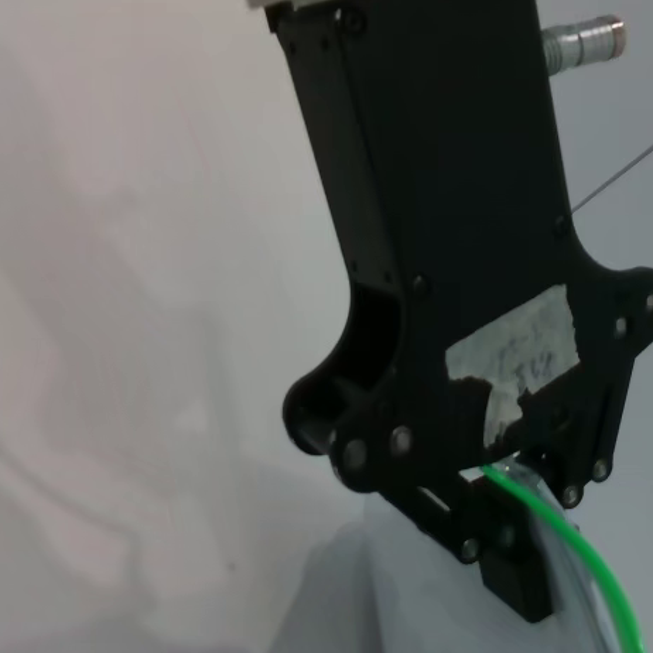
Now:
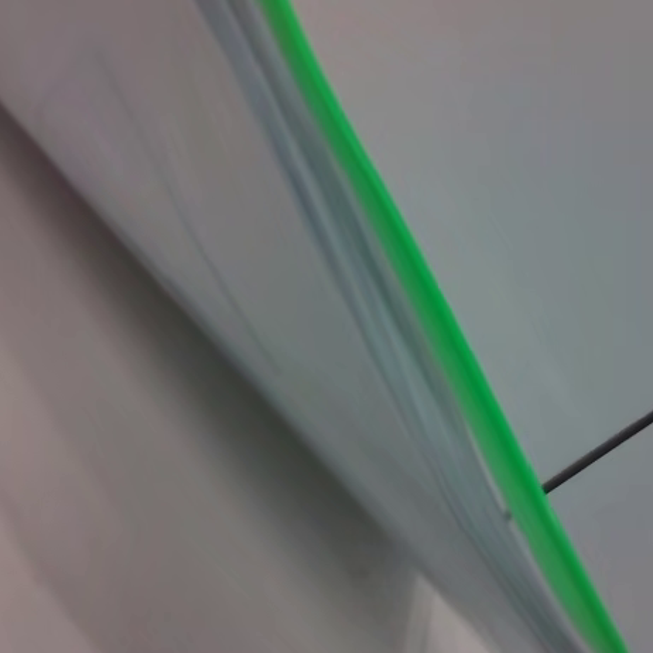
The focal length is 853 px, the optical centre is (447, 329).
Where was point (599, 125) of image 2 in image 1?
out of view
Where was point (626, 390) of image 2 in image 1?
out of view
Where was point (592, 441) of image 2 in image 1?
out of view
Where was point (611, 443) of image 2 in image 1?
out of view
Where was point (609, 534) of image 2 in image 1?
out of view
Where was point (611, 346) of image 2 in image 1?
out of view
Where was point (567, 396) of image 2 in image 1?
out of view
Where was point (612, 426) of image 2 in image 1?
out of view
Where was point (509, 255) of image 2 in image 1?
out of view
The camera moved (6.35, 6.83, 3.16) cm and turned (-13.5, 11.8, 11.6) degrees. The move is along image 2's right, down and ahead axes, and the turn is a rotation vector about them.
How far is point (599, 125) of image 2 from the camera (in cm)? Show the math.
Same point in image 1: out of view, so can't triangulate
Depth ≈ 32.9 cm
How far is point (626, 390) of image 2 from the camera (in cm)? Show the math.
Same point in image 1: out of view, so can't triangulate
Depth ≈ 33.8 cm
